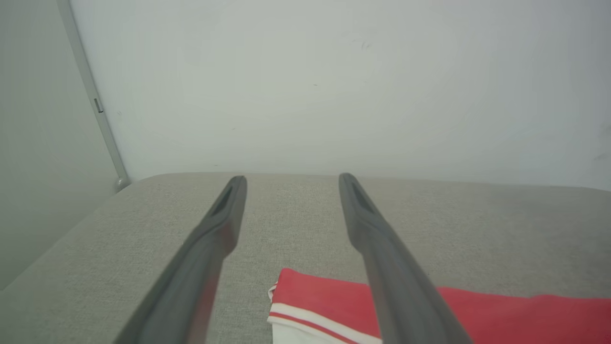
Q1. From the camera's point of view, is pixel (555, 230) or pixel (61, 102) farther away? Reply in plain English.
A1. Seen from the camera, of pixel (61, 102) and pixel (555, 230) the further one is pixel (61, 102).

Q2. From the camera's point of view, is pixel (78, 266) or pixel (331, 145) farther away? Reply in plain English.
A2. Seen from the camera, of pixel (331, 145) and pixel (78, 266) the further one is pixel (331, 145).

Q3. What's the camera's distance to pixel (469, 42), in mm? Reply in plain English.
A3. The range from the camera to pixel (469, 42) is 514 millimetres.

